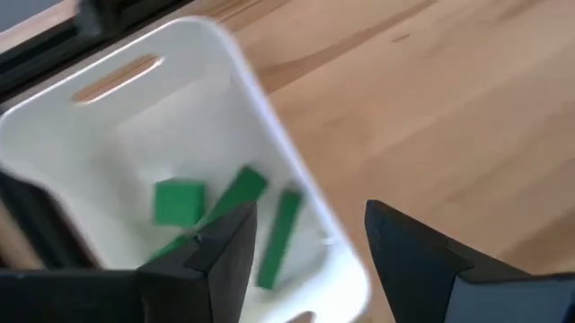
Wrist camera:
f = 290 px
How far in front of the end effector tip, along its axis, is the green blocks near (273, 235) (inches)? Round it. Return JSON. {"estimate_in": 4}
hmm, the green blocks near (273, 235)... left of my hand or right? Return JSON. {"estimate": "left"}
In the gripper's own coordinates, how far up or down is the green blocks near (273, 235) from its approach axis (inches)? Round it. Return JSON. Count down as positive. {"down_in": 3}
